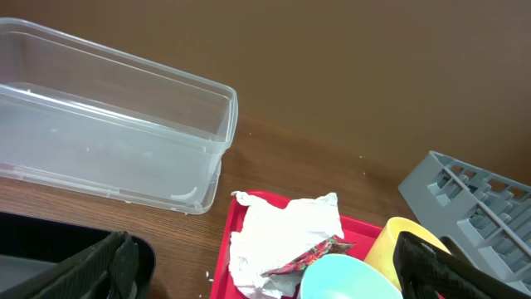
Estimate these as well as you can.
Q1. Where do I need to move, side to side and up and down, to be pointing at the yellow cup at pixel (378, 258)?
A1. 0.122m right; 0.159m down

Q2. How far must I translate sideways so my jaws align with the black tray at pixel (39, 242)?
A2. 0.182m left

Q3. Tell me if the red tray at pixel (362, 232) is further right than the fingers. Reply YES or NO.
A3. YES

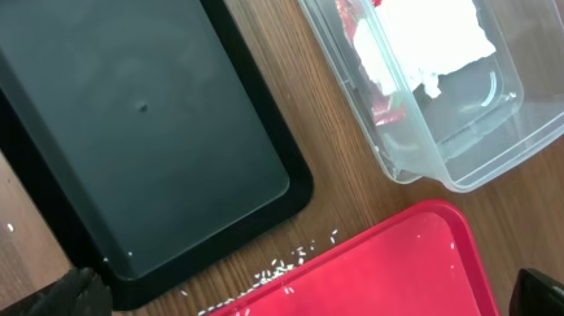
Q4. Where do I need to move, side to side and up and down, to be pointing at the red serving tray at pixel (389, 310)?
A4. 0.079m right; 0.262m down

